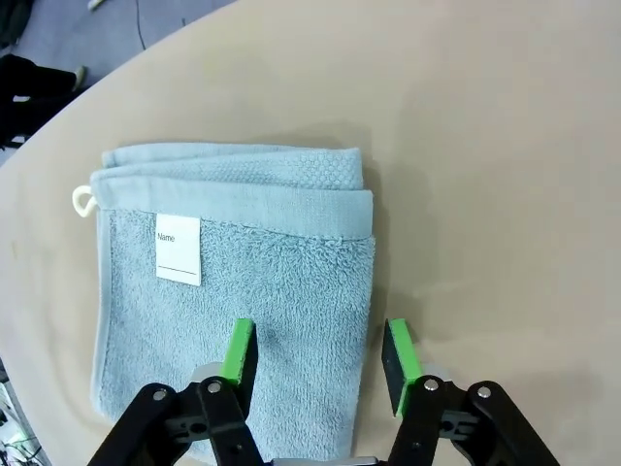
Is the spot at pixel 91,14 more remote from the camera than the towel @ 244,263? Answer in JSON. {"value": true}
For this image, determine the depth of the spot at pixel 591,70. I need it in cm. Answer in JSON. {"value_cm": 10.1}
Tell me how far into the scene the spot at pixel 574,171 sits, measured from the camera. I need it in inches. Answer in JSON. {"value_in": 4.5}
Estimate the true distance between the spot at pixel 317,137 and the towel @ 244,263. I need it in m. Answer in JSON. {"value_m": 0.065}
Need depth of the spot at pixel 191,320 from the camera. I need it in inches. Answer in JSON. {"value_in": 6.7}
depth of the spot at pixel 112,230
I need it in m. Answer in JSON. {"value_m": 0.198}
